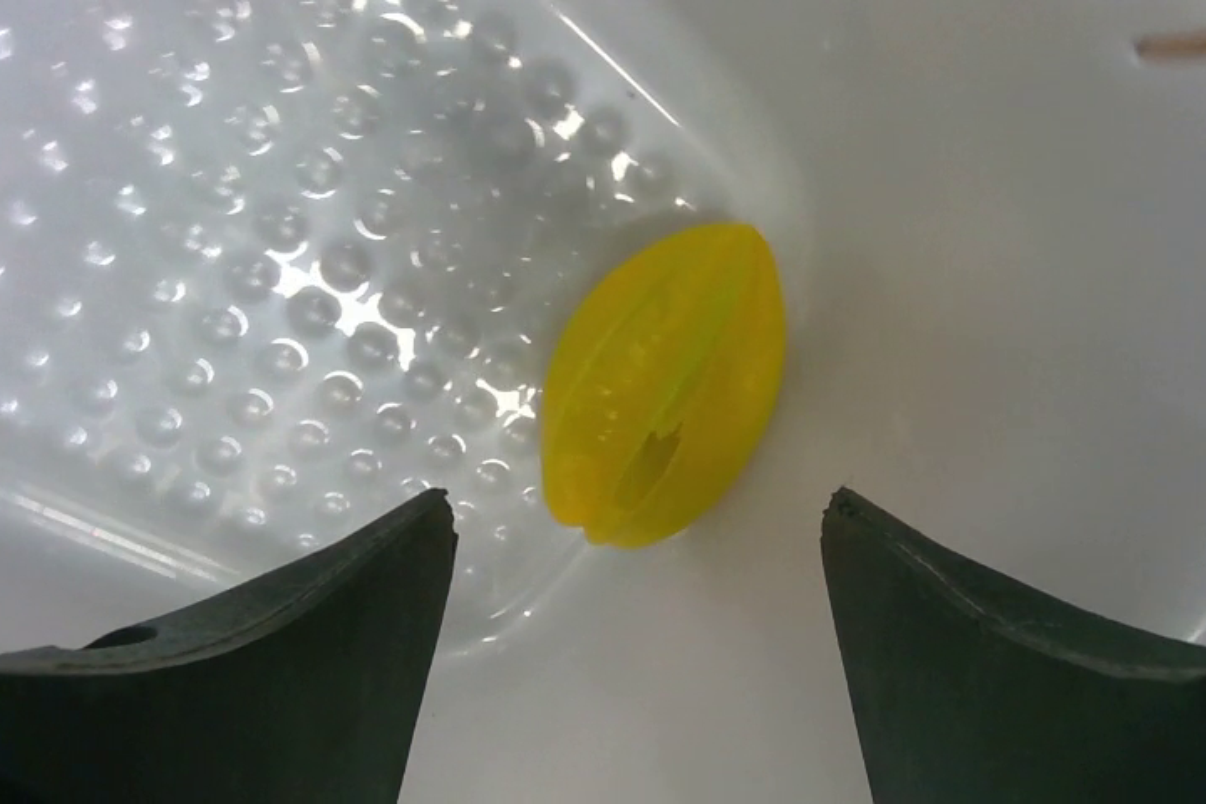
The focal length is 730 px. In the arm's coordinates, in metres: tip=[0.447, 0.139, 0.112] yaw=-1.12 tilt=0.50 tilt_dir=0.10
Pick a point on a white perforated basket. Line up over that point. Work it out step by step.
White perforated basket: at (1024, 201)
Going straight down, the gripper lands at: (605, 417)
Gap right in the picture ≈ 0.070 m
Gap up in the picture ≈ 0.058 m
Picture right, in the arm's axes = (cos(yaw), sin(yaw)) = (cos(-1.12), sin(-1.12)) = (0.436, -0.900)
Picture up, in the arm's axes = (-sin(yaw), cos(yaw)) = (0.900, 0.436)
Move = gap right × picture right + gap up × picture up = 0.070 × (0.436, -0.900) + 0.058 × (0.900, 0.436) = (0.083, -0.038) m
New position = tip + move = (0.447, 0.139) + (0.083, -0.038) = (0.530, 0.101) m
Length of the move = √(0.083² + (-0.038)²) = 0.091 m
Lined up before moving (within 0.02 m)? 0.091 ≥ 0.02, so no
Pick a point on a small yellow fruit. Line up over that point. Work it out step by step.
Small yellow fruit: at (664, 386)
Going straight down, the gripper lands at: (605, 417)
Gap right in the picture ≈ 0.015 m
Gap up in the picture ≈ 0.008 m
Picture right, in the arm's axes = (cos(yaw), sin(yaw)) = (cos(-1.12), sin(-1.12)) = (0.436, -0.900)
Picture up, in the arm's axes = (-sin(yaw), cos(yaw)) = (0.900, 0.436)
Move = gap right × picture right + gap up × picture up = 0.015 × (0.436, -0.900) + 0.008 × (0.900, 0.436) = (0.014, -0.010) m
New position = tip + move = (0.447, 0.139) + (0.014, -0.010) = (0.461, 0.129) m
Length of the move = √(0.014² + (-0.010)²) = 0.017 m
Lined up before moving (within 0.02 m)? 0.017 < 0.02, so yes
